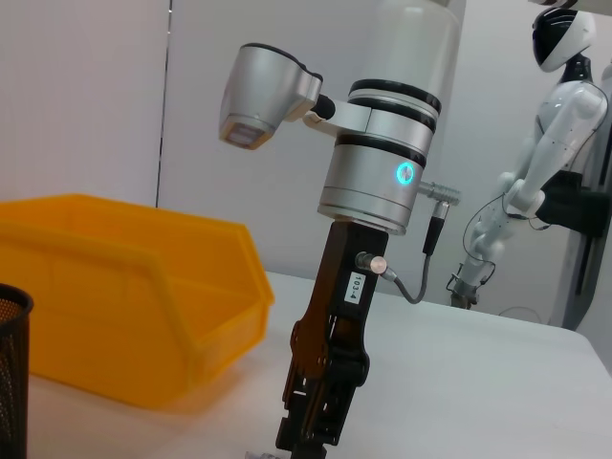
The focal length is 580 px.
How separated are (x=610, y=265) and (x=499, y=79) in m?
0.786

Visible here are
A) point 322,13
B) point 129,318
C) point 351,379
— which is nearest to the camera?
point 351,379

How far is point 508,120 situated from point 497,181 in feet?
0.839

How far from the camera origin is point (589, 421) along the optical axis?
0.491m

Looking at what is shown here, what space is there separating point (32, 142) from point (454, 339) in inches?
19.37

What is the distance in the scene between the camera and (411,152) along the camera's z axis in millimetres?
343

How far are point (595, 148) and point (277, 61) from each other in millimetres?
1862

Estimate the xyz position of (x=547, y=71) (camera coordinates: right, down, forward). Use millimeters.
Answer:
(839, -546, 1996)

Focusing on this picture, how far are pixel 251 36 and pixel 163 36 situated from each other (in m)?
0.126

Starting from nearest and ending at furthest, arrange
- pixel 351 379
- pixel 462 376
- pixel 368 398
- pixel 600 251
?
pixel 351 379 → pixel 368 398 → pixel 462 376 → pixel 600 251

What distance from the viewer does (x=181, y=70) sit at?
2.781ft

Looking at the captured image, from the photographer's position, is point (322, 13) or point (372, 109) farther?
point (322, 13)

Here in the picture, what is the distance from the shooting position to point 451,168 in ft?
7.474

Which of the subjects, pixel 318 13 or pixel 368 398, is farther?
pixel 318 13

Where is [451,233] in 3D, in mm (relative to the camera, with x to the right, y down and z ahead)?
(599, 7, 2305)

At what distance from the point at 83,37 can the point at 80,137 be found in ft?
0.360

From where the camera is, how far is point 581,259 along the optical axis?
74.13 inches

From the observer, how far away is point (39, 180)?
2.029 ft

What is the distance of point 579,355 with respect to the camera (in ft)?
2.125

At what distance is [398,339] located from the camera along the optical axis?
24.57 inches

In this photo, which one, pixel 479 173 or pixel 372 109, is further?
pixel 479 173

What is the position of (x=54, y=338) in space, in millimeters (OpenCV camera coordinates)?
(-181, 79, 432)

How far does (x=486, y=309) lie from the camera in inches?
88.40
